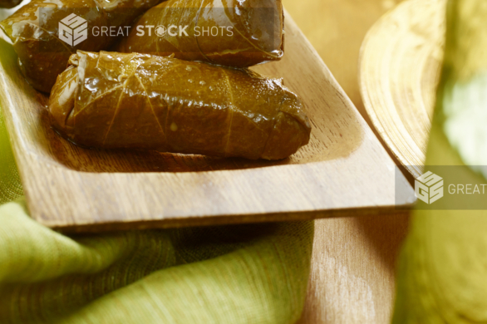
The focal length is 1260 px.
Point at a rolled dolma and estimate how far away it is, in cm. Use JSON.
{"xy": [174, 107], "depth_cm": 38.6}
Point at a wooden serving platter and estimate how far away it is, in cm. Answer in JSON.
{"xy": [170, 175], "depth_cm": 35.9}
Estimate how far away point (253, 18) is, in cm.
40.0
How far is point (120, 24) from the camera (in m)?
0.435
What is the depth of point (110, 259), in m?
0.353
